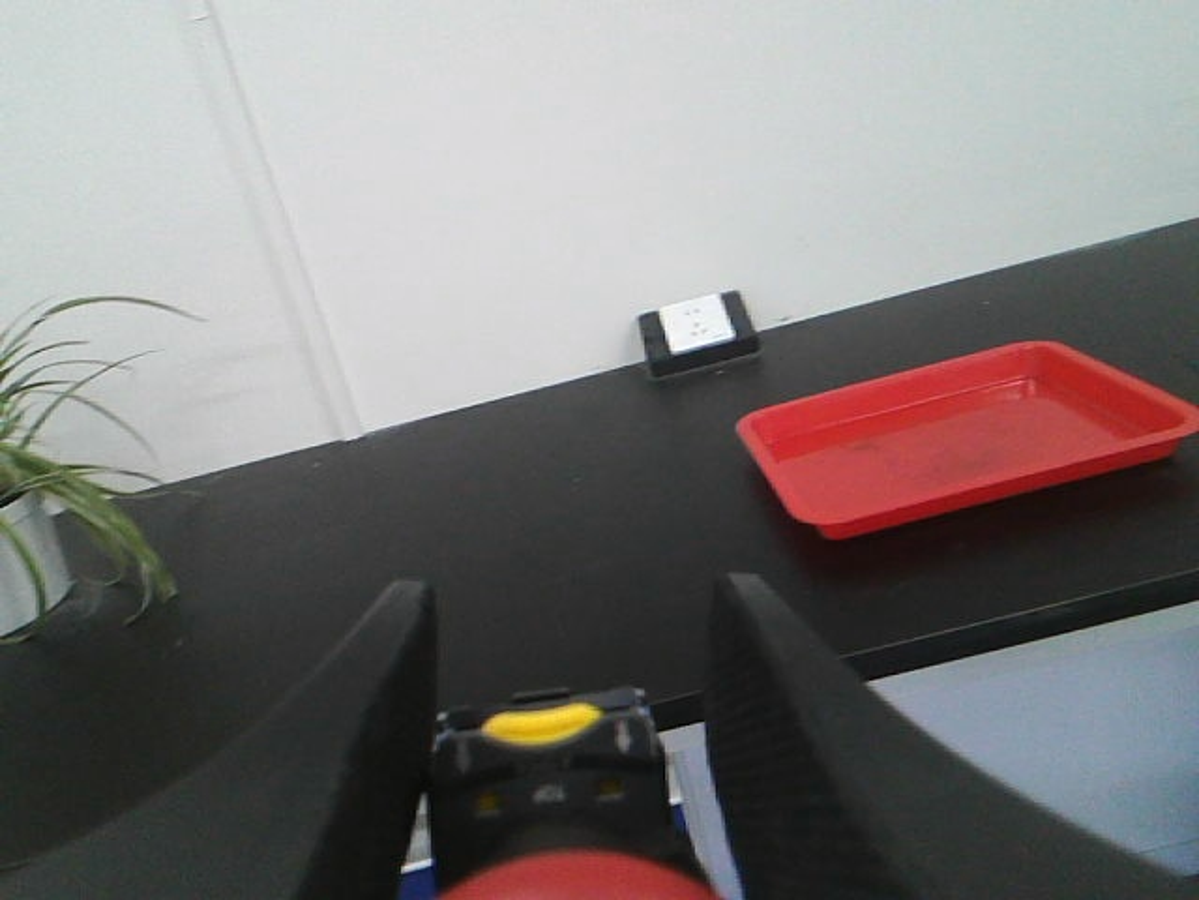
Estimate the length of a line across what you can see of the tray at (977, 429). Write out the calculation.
Real size ~ 33.4 cm
Endpoints: (768, 482), (1153, 385)
Size in the image = sqrt((1153 - 768)**2 + (482 - 385)**2) = 397 px
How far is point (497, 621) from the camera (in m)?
0.765
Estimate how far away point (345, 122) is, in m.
1.190
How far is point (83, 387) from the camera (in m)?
1.284
